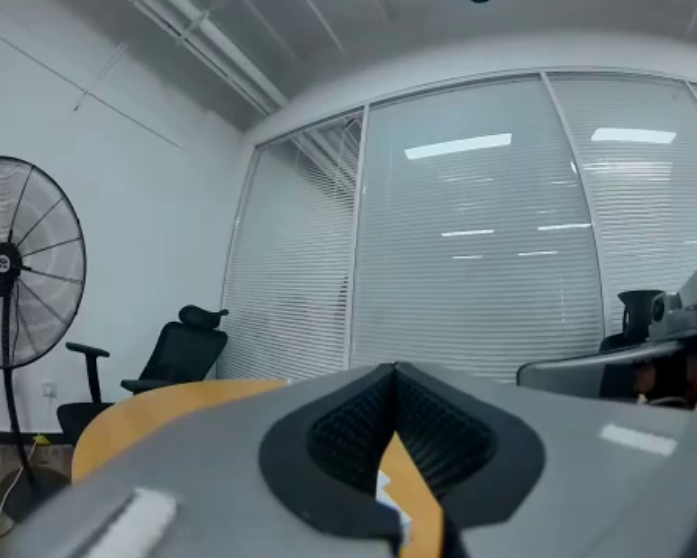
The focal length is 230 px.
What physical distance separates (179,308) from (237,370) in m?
0.574

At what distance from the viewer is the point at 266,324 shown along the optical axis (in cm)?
143.9

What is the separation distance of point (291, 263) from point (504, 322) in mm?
1158

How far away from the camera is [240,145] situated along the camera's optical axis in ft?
6.388

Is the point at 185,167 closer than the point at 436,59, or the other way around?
the point at 436,59

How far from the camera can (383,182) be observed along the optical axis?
1165 mm

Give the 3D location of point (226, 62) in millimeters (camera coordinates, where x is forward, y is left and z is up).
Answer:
(1305, 1030, 1596)

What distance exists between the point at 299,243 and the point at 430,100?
117.4 centimetres

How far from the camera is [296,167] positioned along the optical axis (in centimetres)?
155.3

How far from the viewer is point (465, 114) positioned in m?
0.970

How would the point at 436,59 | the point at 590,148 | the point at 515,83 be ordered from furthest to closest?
1. the point at 436,59
2. the point at 515,83
3. the point at 590,148

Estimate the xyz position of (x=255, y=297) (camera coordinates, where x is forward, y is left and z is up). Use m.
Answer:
(1.527, 0.602, -0.126)

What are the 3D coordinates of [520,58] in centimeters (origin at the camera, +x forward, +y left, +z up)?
(80.0, -98.9, 134.1)

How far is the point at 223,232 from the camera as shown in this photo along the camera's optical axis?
5.908 feet

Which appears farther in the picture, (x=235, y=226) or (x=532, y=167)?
(x=235, y=226)

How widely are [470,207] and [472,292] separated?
0.389m

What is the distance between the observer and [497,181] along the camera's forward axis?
86.4 centimetres

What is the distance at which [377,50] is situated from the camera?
4.476 ft

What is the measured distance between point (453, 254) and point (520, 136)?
706 mm

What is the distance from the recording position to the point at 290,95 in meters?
1.775

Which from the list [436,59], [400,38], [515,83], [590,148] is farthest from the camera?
[400,38]

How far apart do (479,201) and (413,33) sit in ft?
5.412

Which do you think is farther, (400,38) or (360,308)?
(400,38)
